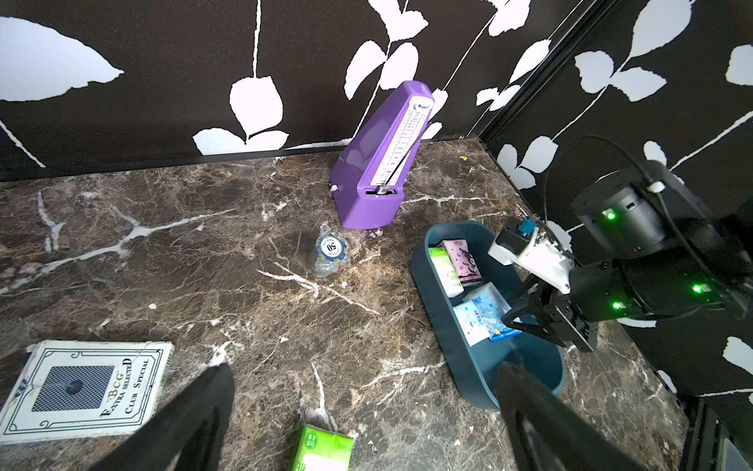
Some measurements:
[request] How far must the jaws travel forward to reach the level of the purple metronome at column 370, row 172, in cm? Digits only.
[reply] 29.3
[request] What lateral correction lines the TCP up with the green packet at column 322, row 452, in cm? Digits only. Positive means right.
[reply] -4.3
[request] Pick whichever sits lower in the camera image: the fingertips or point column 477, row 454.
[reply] point column 477, row 454
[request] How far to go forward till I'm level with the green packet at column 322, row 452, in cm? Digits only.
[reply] 6.8
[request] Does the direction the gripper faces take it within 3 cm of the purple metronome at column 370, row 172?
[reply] yep
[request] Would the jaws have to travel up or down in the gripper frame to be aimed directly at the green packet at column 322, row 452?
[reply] down
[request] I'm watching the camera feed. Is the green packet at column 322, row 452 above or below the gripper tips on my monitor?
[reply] below
